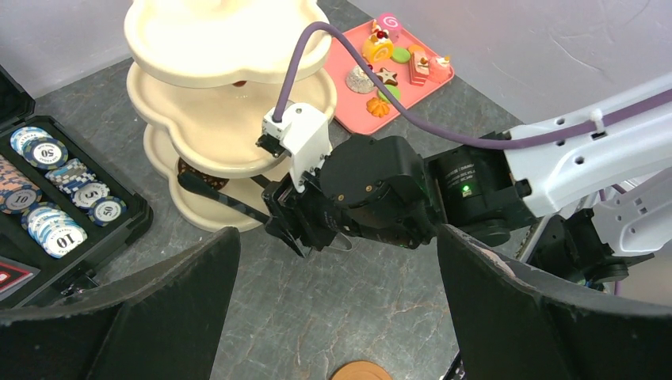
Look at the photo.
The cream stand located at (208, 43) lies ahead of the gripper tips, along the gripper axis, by 8.5 inches.
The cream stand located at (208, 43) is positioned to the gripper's left.
